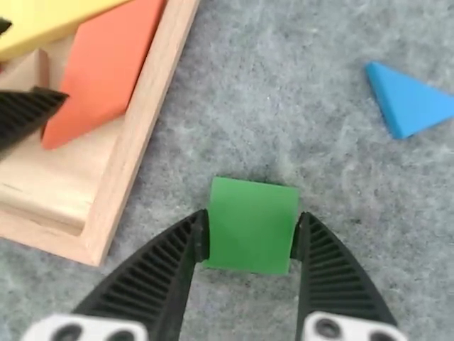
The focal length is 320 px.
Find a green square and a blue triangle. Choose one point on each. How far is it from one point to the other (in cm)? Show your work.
Green square: at (252, 223), depth ≈ 12.9 cm
Blue triangle: at (411, 102), depth ≈ 13.6 cm
Offset across the image ≈ 8.4 cm
Depth offset = 13.6 − 12.9 = 0.7 cm
Distance = √(offset across the image² + depth offset²) = √(8.4² + 0.7²) = 8.4 cm
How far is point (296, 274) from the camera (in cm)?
14.1
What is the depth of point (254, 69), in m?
0.140
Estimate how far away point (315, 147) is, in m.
0.141
